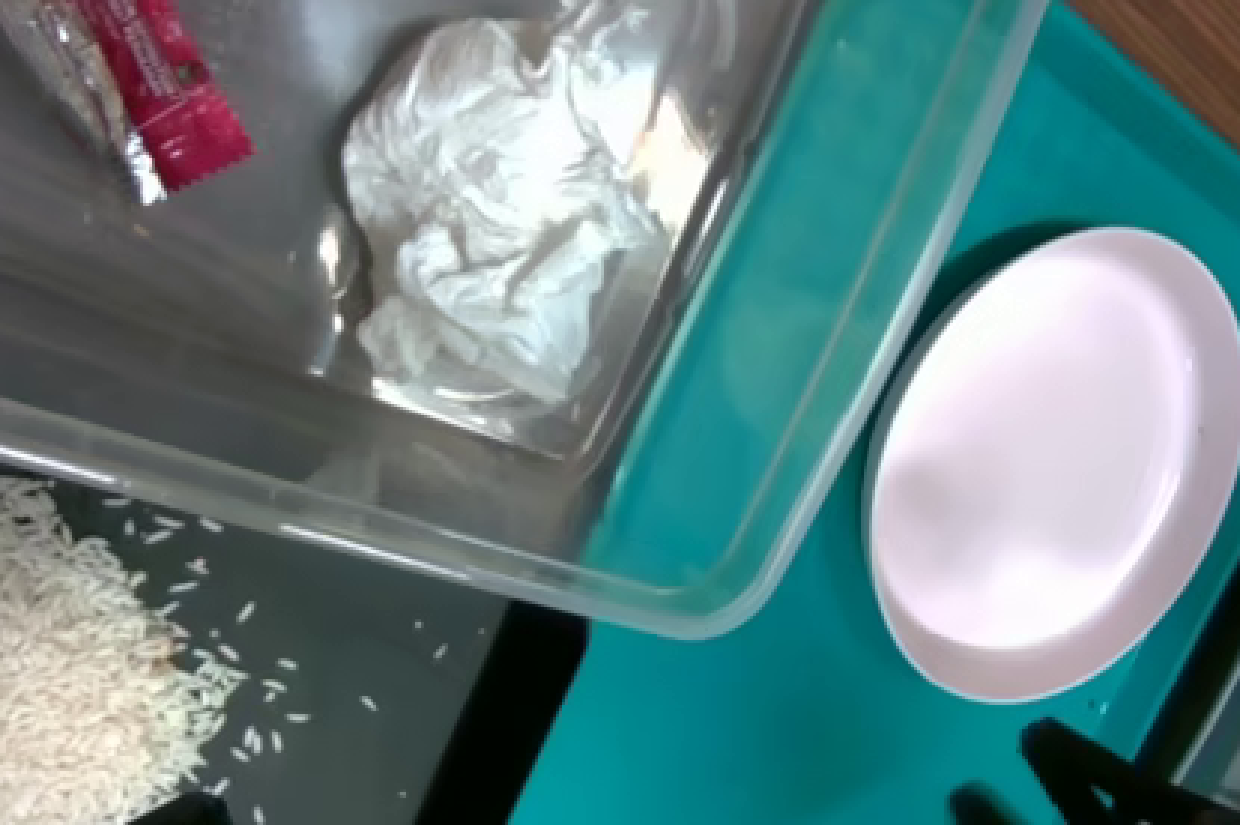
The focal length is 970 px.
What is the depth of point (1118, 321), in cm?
37.6
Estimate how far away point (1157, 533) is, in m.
0.42
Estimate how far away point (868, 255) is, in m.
0.22
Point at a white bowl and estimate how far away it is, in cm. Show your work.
Location: (1068, 408)
Opposite edges: (941, 685), (1164, 238)
Size in the image = √((1164 - 941)² + (685 - 238)²) = 500 px
Actual size ≈ 18.8 cm
Distance = focal length · actual size / size in the image = 970 · 18.8 / 500 = 36.5 cm
